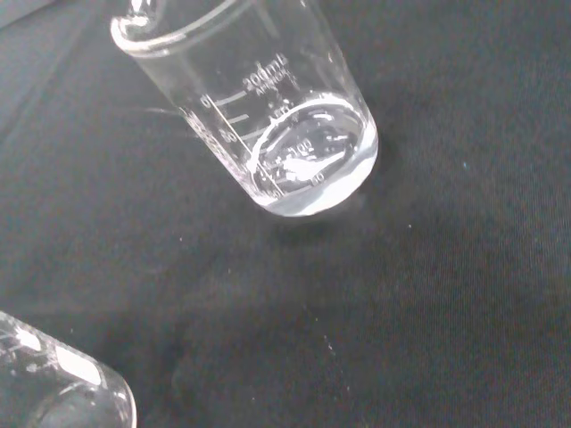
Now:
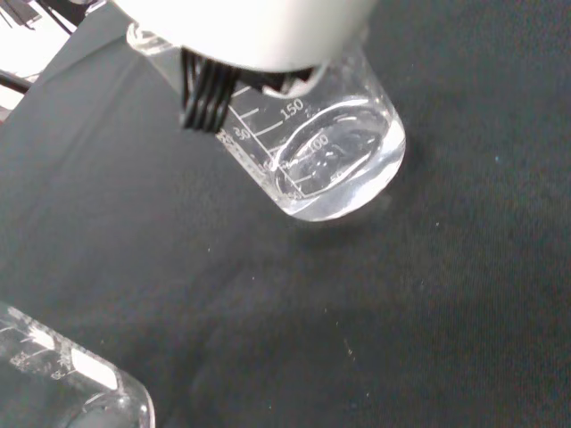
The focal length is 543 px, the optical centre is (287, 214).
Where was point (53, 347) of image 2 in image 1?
[39, 347]
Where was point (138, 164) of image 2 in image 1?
[96, 142]
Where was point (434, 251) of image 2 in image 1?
[408, 253]
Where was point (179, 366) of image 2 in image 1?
[157, 358]
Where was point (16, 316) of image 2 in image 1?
[1, 319]
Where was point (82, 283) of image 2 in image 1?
[43, 267]
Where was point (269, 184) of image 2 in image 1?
[246, 178]
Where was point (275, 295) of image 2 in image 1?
[252, 289]
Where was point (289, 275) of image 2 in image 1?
[266, 269]
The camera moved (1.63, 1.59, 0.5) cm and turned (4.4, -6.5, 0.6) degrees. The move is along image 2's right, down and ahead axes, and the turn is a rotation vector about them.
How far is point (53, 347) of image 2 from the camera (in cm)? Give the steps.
Match in image 1: (39, 347)
Lens distortion: small
With the camera's turn undone = (39, 347) rotated by (-4.4, 6.5, -0.6) degrees = (107, 387)
Parallax in x = 107 - 53 = 54 px
Pixels from centre = 107 - 287 = -180 px
Depth = (focal length · move right - pixels from centre · move ahead) / parallax = (543 · 1.63 - (-180) · 0.5) / 54 = (885.09 - (-90)) / 54 = 975.09 / 54 = 18.1 cm
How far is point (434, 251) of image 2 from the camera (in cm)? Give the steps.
Match in image 1: (408, 253)
Lens distortion: small
With the camera's turn undone = (408, 253) rotated by (-4.4, 6.5, -0.6) degrees = (477, 296)
Parallax in y = 296 - 251 = 45 px
Pixels from centre = 296 - 214 = 82 px
Depth = (focal length · move down - pixels from centre · move ahead) / parallax = (543 · 1.59 - 82 · 0.5) / 45 = (863.37 - 41) / 45 = 822.37 / 45 = 18.3 cm
